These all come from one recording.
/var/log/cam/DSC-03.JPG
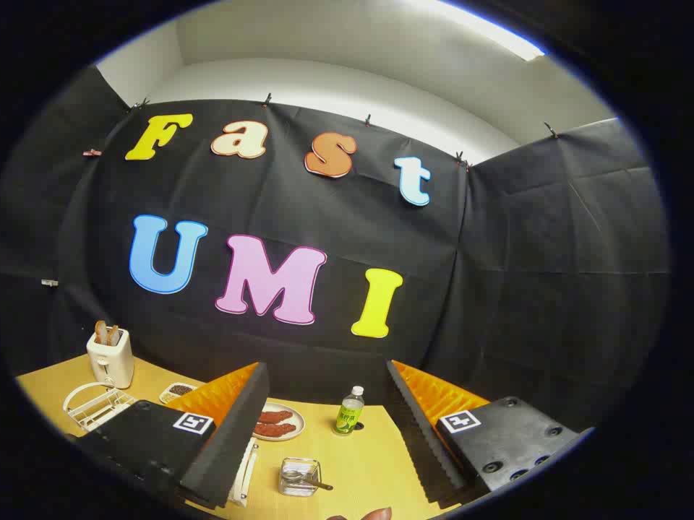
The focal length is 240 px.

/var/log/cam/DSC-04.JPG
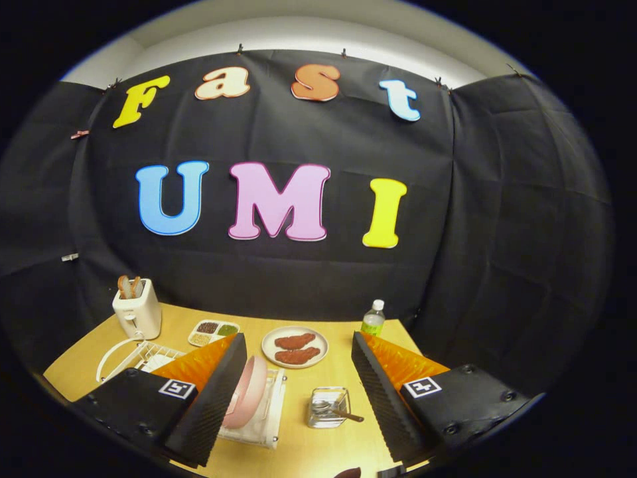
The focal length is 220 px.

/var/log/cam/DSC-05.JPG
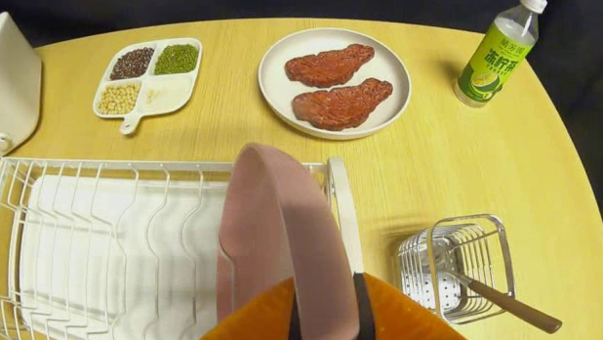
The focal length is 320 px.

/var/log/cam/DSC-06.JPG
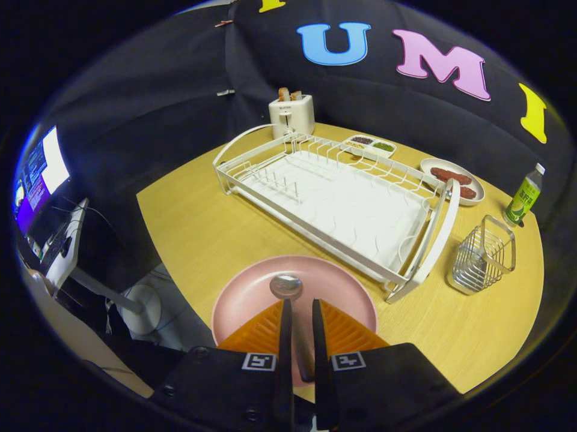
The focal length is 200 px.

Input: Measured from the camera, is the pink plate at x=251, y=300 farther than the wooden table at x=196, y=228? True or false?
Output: false
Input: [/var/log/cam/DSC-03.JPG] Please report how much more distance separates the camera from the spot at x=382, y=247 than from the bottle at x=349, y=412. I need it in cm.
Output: 40.7 centimeters
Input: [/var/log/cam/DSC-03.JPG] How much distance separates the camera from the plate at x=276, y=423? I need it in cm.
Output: 48.6 centimeters
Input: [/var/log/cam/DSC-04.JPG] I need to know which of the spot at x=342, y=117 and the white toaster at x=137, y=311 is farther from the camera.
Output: the spot at x=342, y=117
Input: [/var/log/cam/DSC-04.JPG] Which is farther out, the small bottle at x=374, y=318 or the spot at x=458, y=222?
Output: the spot at x=458, y=222
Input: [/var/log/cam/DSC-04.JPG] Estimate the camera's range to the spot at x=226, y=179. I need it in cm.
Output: 67.1 centimeters
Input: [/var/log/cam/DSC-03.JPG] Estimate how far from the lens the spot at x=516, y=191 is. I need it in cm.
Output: 81.8 centimeters
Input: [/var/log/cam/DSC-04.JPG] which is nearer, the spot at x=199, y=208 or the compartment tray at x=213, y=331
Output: the compartment tray at x=213, y=331
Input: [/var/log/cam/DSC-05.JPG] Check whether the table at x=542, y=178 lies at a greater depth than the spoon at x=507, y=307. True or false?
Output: true
